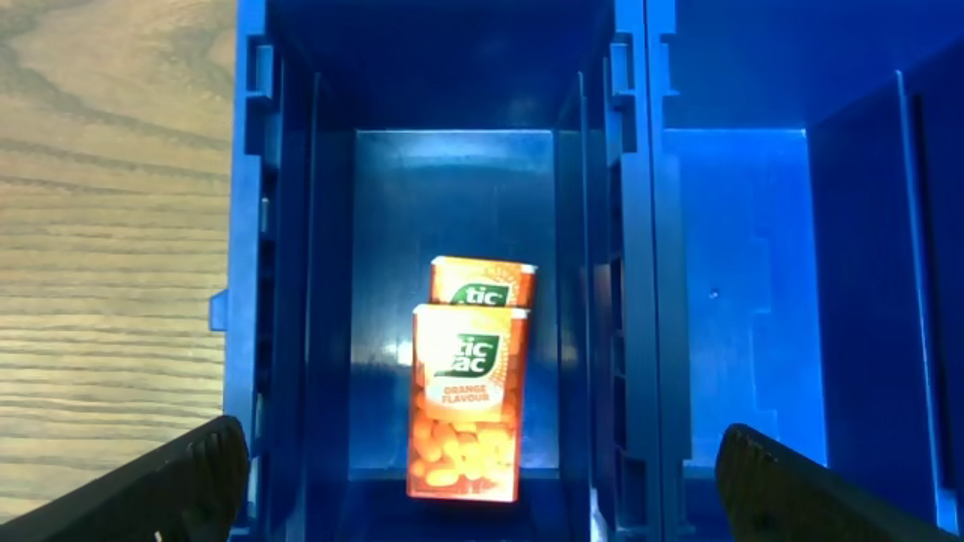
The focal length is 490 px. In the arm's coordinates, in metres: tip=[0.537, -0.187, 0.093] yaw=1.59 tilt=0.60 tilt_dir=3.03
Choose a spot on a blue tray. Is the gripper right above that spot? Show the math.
Blue tray: pixel (286, 226)
Spot straight below the gripper: (468, 415)
Gap right in the image: about -0.050 m
Gap up in the image: about 0.051 m
Image right, in the arm's axes = (cos(yaw), sin(yaw)) = (cos(1.59), sin(1.59)) = (-0.019, 1.000)
Image up, in the arm's axes = (-sin(yaw), cos(yaw)) = (-1.000, -0.019)
Move = gap right * image right + gap up * image up = -0.050 * (-0.019, 1.000) + 0.051 * (-1.000, -0.019) = (-0.050, -0.051) m
Target = tip + move = (0.537, -0.187) + (-0.050, -0.051) = (0.487, -0.238) m
Distance to move = sqrt((-0.050)^2 + (-0.051)^2) = 0.071 m
Lined up (within 0.02 m)? 0.071 >= 0.02, so no
